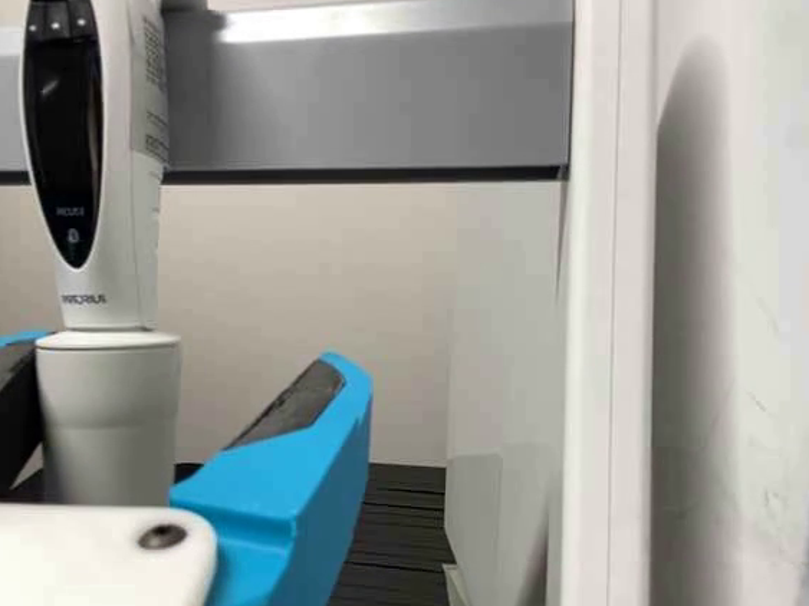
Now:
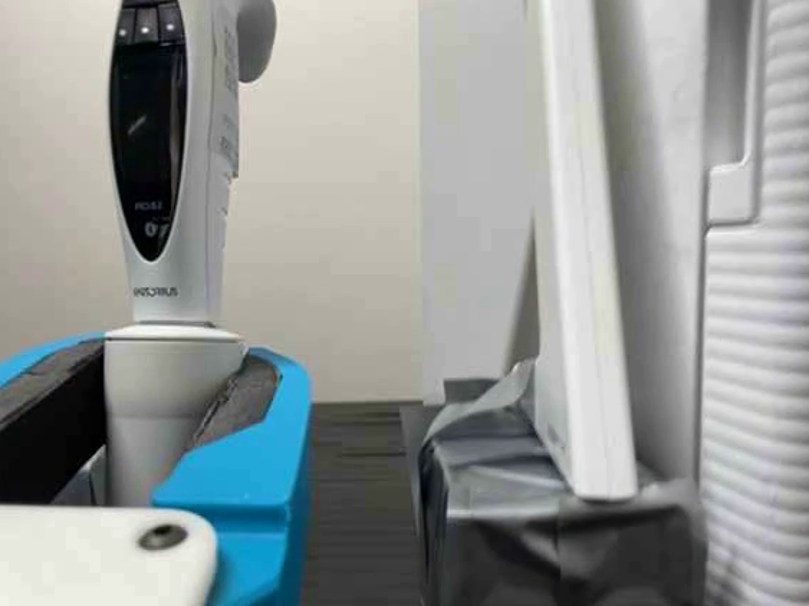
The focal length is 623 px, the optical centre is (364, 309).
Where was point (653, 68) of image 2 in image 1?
[737, 423]
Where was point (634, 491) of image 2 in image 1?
out of view
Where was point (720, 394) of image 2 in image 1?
out of view
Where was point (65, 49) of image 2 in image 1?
hidden
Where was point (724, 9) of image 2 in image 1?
out of view
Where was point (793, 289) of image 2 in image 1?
out of view
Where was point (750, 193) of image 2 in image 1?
out of view
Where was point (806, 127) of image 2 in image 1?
out of view
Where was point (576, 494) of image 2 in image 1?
out of view
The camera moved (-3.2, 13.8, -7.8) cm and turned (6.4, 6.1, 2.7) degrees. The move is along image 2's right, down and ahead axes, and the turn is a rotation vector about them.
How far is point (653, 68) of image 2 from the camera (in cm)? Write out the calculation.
In image 1: (737, 423)
Lens distortion: small
Corrected for the turn = (737, 423) rotated by (-6.4, -6.1, -2.7) degrees = (666, 472)
Shift in y = 472 - 68 = 404 px
Pixels from centre = 472 - 309 = 163 px
Depth = (focal length * move down - pixels from centre * move ahead) / shift = (623 * 13.8 - 163 * (-7.8)) / 404 = (8597.4 - (-1271.4)) / 404 = 9868.8 / 404 = 24.4 cm
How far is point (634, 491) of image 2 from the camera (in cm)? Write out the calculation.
In image 1: out of view, so can't triangulate
Estimated depth ≈ 21.4 cm
